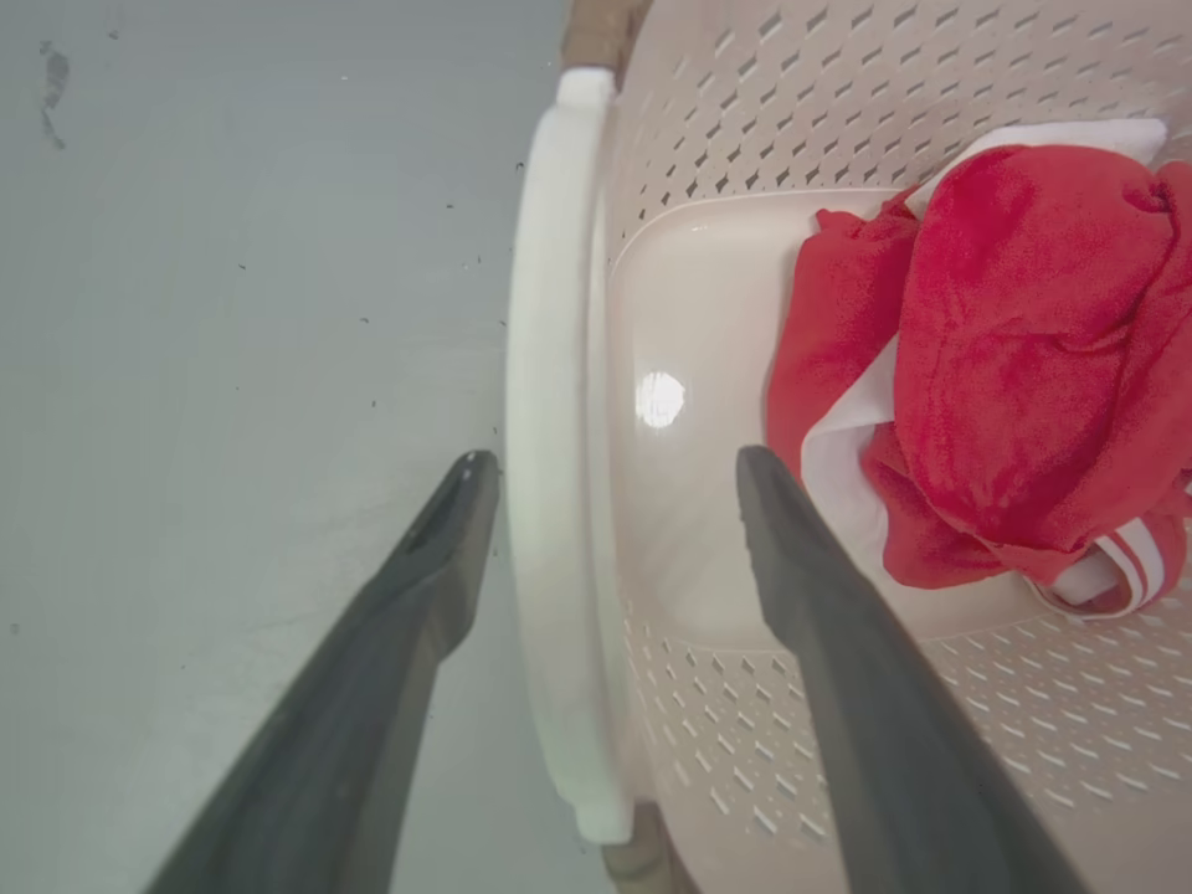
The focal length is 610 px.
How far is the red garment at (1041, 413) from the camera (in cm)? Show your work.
Real span ≈ 13.6 cm
Edge pixels: (1018, 570), (1080, 148)
Span in the image = √((1080 − 1018)² + (570 − 148)²) = 427 px
Distance from the camera = focal length × real span ÷ span in the image = 610 × 13.6 ÷ 427 = 19.4 cm
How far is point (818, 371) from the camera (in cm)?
22.7
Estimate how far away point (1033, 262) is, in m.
0.183
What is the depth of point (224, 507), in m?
0.251
